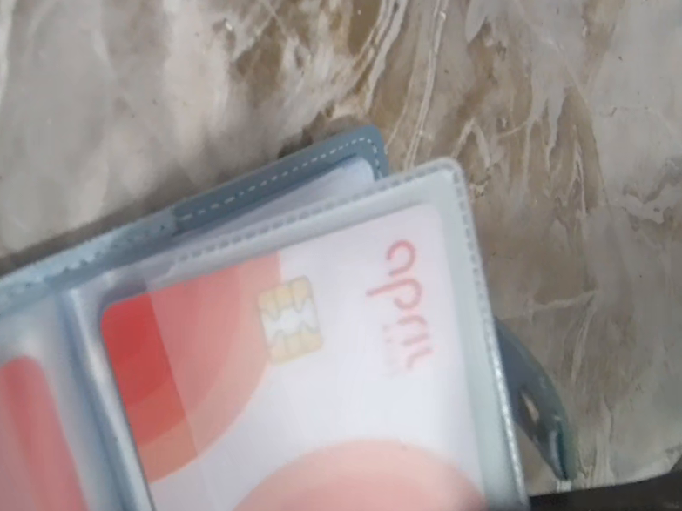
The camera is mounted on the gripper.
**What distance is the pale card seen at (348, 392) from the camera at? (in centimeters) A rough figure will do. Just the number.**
10

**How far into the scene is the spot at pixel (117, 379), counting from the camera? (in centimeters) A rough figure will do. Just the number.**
8

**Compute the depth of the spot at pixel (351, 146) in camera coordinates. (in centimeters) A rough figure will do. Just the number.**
13

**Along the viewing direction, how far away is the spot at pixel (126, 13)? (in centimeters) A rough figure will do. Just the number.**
9

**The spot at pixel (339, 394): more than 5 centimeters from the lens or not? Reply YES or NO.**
YES

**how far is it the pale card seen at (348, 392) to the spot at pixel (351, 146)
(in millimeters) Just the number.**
52

